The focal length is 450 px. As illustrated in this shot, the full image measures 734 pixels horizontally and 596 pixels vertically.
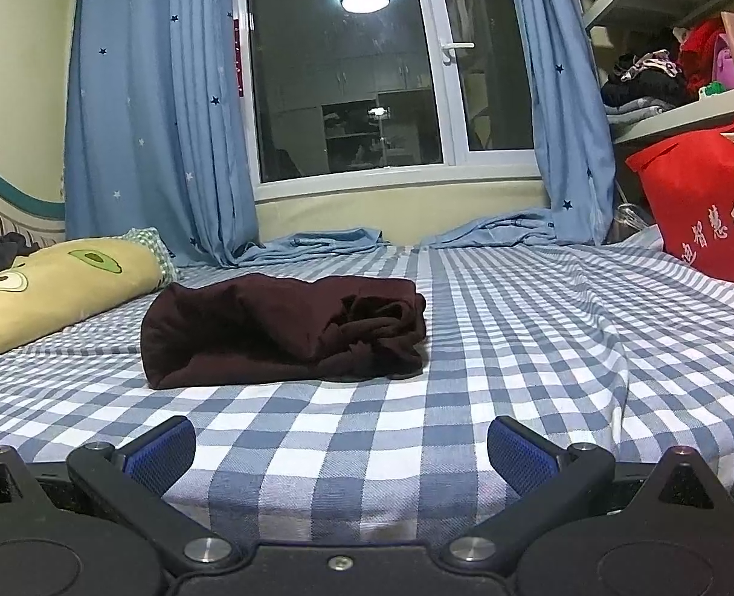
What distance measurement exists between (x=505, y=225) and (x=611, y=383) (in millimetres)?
1272

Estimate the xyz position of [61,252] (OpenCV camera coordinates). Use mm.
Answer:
(-731, -115, 902)

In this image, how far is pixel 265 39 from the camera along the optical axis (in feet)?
5.732

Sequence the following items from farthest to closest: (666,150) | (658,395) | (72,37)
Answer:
(72,37)
(666,150)
(658,395)

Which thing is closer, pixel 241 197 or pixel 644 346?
pixel 644 346

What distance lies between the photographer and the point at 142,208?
172.9 centimetres

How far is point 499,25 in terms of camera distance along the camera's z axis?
63.17 inches

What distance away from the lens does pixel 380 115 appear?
5.777 feet

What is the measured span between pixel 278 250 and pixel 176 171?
1.808 feet

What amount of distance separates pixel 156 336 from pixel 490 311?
0.410 meters

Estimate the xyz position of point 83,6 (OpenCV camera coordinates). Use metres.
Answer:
(-1.322, -1.412, 1.493)

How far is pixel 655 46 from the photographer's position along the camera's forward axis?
104.5 centimetres

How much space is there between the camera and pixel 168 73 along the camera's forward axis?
5.129 feet

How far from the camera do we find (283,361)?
15.49 inches

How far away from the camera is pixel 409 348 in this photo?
38.3 centimetres

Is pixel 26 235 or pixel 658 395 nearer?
pixel 658 395

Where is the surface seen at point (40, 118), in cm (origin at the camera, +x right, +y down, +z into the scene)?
(-143.5, -82.1, 150.4)

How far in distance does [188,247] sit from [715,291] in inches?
67.82

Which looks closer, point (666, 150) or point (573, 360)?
point (573, 360)

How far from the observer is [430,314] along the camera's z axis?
0.593m

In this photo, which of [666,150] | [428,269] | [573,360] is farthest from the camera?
[428,269]

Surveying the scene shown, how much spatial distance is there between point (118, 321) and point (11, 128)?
1.350 meters

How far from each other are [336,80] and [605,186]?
1.161 metres
